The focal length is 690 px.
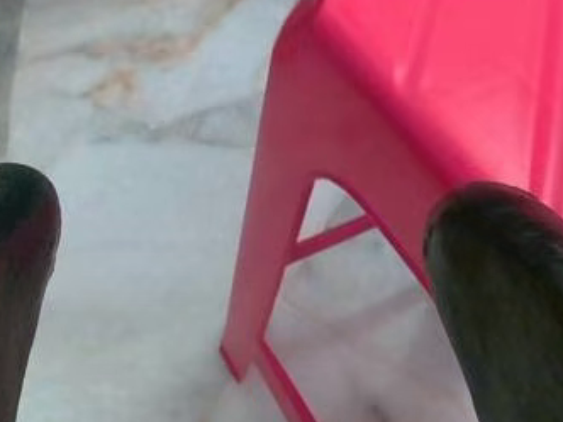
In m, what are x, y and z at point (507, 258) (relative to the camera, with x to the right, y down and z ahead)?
(0.027, 0.006, 0.085)

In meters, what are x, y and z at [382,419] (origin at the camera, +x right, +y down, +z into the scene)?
(0.088, 0.185, 0.628)

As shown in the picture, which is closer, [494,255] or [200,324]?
[494,255]

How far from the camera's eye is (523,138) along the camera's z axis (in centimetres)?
22.6

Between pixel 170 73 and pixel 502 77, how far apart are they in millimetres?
664

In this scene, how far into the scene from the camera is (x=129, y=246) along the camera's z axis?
2.349 feet

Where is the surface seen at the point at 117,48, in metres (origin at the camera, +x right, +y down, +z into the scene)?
(-0.217, -0.216, 0.879)

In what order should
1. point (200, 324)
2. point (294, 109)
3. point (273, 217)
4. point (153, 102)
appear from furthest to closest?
point (153, 102) → point (200, 324) → point (273, 217) → point (294, 109)

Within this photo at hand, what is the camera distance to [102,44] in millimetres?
883

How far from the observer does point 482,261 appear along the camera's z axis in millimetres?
91

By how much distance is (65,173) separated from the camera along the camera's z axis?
2.517ft

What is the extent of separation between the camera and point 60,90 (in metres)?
0.838

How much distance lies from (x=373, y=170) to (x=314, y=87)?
44mm

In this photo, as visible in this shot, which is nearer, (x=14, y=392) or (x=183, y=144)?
(x=14, y=392)

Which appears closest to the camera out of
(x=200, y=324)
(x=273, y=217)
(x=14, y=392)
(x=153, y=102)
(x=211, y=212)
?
(x=14, y=392)

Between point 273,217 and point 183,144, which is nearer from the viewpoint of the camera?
point 273,217

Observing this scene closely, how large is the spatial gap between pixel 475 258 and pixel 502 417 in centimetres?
2.0

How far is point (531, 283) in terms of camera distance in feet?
0.262

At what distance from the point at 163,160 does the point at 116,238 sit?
0.113 metres

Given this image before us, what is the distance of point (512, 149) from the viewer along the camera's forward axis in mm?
223

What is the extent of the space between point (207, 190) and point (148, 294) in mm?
139

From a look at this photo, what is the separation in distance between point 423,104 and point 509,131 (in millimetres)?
28

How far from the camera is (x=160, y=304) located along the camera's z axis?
68.2 cm
